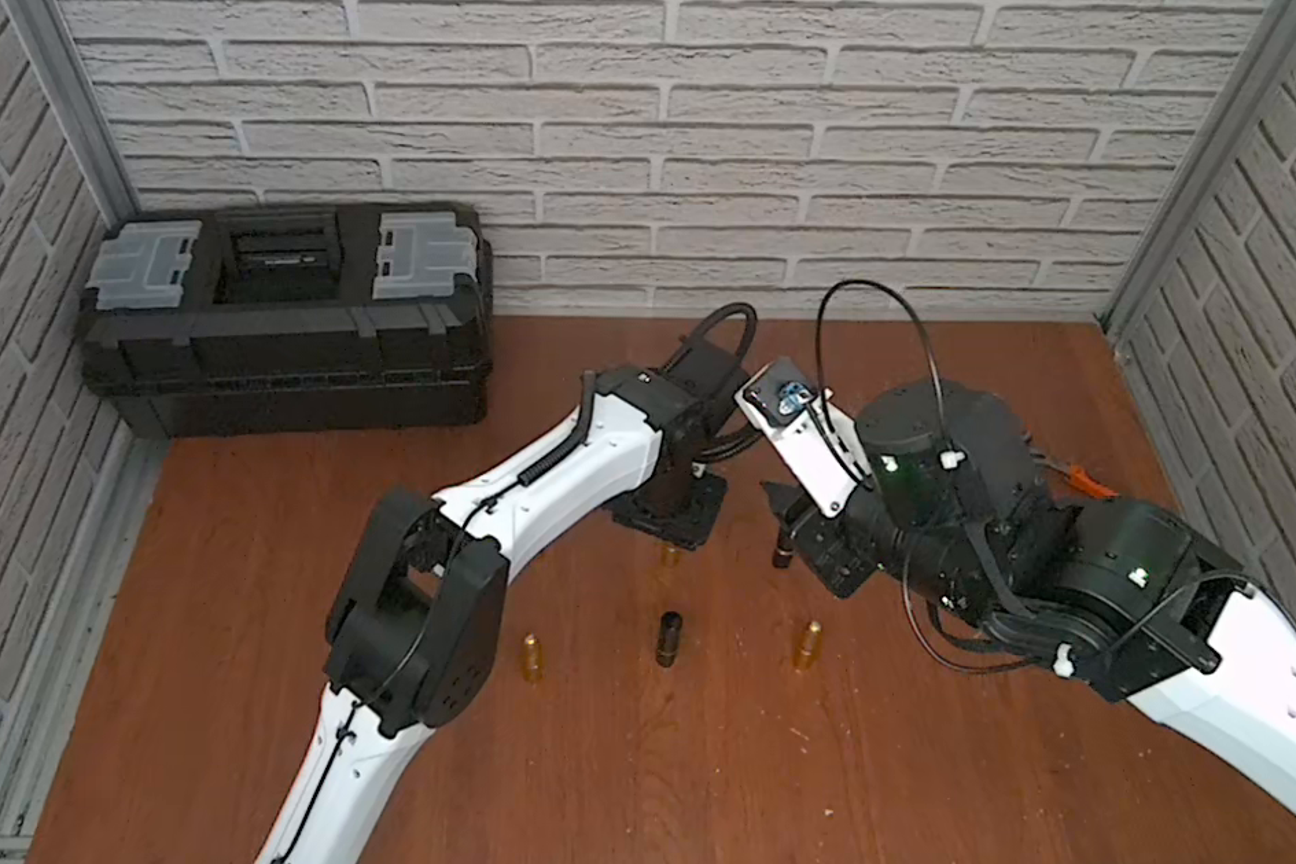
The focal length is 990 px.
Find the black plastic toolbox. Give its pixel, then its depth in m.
(299, 315), 0.982 m
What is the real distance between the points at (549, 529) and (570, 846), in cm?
35.0
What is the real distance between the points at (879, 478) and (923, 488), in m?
0.02
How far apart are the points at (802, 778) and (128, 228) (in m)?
0.87
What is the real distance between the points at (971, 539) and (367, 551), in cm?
34.5
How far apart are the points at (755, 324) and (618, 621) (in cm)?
31.9
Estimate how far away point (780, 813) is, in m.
0.86
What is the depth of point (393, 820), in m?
0.85
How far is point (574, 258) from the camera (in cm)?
121.8
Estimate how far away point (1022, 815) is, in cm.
85.9
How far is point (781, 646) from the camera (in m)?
0.96
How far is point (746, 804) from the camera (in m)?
0.86
